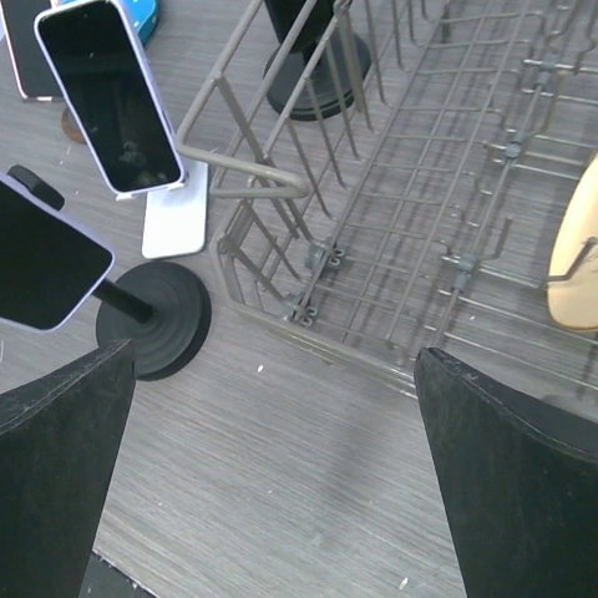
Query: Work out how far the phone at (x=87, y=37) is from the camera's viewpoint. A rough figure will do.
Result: 37 cm
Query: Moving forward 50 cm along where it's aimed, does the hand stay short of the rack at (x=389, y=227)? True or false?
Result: false
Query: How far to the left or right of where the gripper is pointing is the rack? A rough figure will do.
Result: right by 9 cm
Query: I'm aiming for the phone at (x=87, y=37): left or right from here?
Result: left
